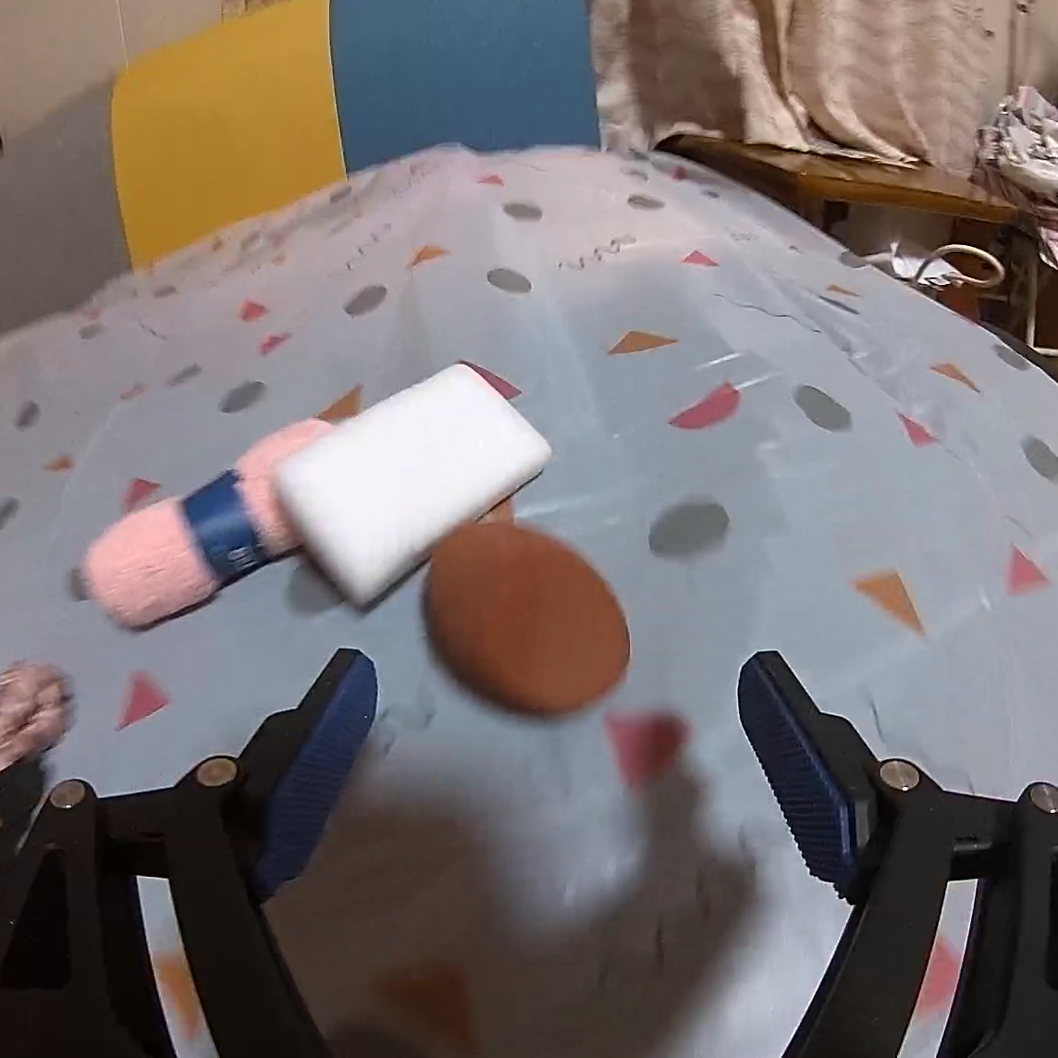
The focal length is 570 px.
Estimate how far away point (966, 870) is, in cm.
5.4
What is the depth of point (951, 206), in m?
0.62
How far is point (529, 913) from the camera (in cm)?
12.2
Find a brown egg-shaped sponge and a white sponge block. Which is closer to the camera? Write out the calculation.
Brown egg-shaped sponge: at (526, 625), depth ≈ 15.3 cm
White sponge block: at (445, 450), depth ≈ 20.7 cm
Compare the depths: 15.3 < 20.7
Closer: brown egg-shaped sponge
